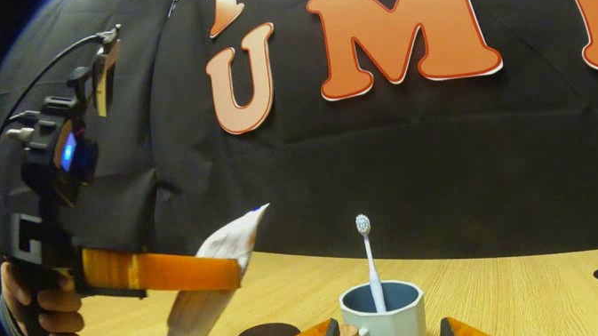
the cup located at <386, 332> distance from viewpoint: 188mm
point <448, 325> distance from viewpoint: 108mm
the bench located at <570, 318> distance from viewpoint: 172mm
